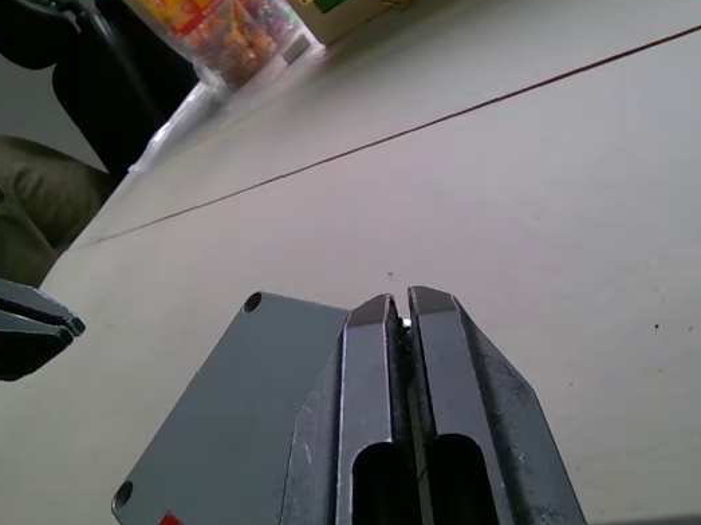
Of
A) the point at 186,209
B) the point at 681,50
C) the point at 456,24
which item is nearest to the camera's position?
the point at 681,50

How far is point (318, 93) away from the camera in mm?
413

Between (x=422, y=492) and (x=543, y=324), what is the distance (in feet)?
0.324

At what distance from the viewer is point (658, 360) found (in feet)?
0.403

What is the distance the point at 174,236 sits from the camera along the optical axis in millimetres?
434

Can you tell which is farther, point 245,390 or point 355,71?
point 355,71

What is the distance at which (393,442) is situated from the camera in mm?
63

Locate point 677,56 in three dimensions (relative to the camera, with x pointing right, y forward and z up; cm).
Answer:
(11.8, 18.6, 7.5)

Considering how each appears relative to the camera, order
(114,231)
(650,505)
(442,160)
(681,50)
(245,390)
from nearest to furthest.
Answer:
(650,505), (245,390), (681,50), (442,160), (114,231)

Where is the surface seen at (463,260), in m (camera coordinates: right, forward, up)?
(0.041, 0.191, 0.001)

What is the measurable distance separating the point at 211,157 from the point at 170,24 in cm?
15.3

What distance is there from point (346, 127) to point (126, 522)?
26.1 centimetres

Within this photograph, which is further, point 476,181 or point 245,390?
point 476,181

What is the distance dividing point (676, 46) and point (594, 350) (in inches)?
5.07

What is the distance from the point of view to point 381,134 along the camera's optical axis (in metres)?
0.298

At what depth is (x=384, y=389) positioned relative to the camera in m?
0.070

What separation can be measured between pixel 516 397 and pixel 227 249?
0.298 meters

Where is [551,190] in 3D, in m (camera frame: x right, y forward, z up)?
(0.072, 0.184, 0.025)

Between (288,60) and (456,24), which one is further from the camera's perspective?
(288,60)

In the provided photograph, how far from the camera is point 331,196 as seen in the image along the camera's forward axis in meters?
0.292

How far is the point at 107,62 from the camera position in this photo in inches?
33.50

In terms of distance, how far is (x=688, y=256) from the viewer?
13.5 cm

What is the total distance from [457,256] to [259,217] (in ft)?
0.594
